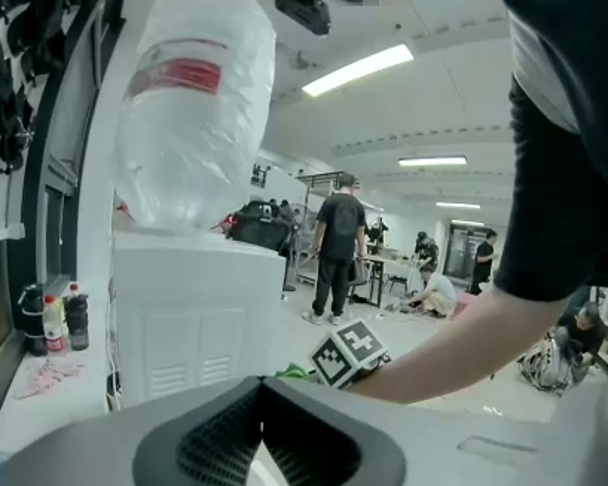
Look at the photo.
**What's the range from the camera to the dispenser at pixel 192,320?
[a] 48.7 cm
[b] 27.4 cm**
[b]

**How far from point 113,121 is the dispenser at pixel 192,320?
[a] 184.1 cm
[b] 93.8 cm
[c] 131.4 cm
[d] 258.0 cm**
[a]

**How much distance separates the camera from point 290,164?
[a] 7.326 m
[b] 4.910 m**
[b]

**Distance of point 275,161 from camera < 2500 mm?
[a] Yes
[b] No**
[b]

